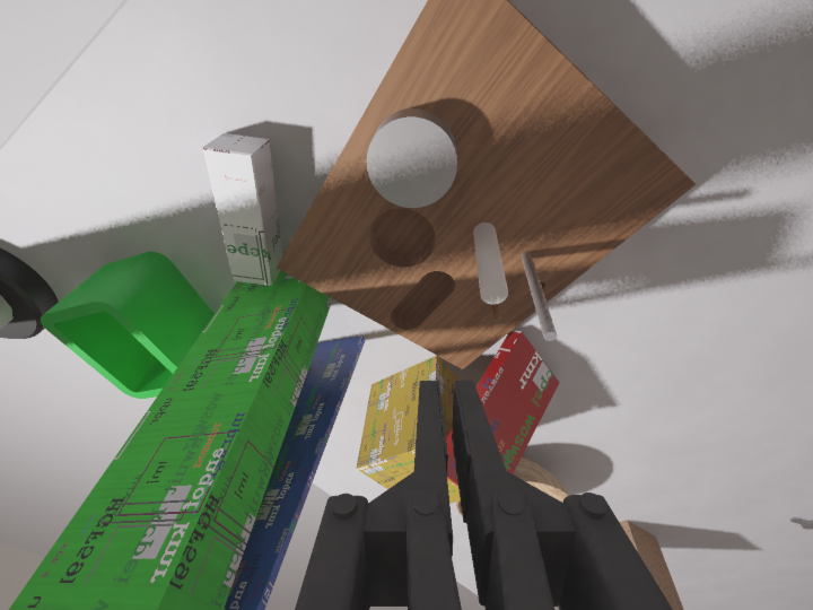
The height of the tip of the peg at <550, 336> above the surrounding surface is 6 cm.
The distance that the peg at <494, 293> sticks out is 5 cm.
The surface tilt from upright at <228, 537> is 0°.
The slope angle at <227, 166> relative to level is 0°.
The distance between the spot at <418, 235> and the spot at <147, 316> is 19 cm.
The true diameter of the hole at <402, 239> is 4 cm.
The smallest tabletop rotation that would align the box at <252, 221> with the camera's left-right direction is 84°.
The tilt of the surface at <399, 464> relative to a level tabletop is 0°.
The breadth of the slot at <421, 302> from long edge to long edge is 2 cm.
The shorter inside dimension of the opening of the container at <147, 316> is 5 cm.
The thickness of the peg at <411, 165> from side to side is 4 cm.
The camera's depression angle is 50°.
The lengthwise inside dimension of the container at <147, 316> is 7 cm.
